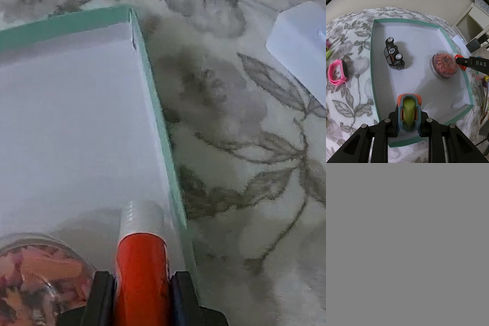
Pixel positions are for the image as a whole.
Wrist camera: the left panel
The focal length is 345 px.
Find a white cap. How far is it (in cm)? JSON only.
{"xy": [142, 219], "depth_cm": 13.8}
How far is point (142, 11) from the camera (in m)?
0.226
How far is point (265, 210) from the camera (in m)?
0.172
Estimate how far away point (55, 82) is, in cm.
20.3
